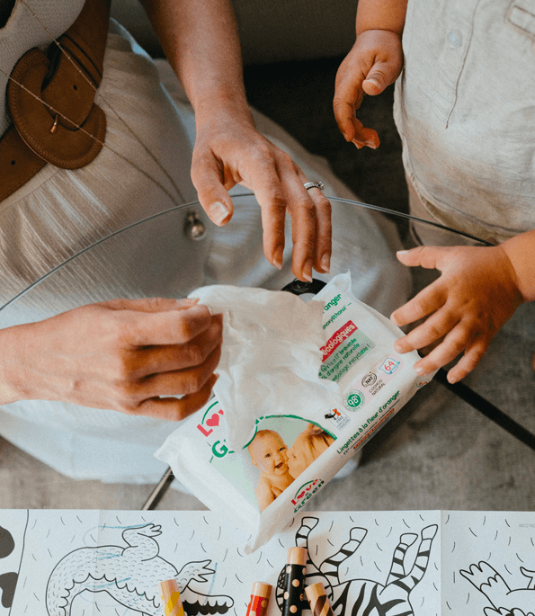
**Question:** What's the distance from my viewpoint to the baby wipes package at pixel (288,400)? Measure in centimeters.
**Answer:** 49.5 centimeters

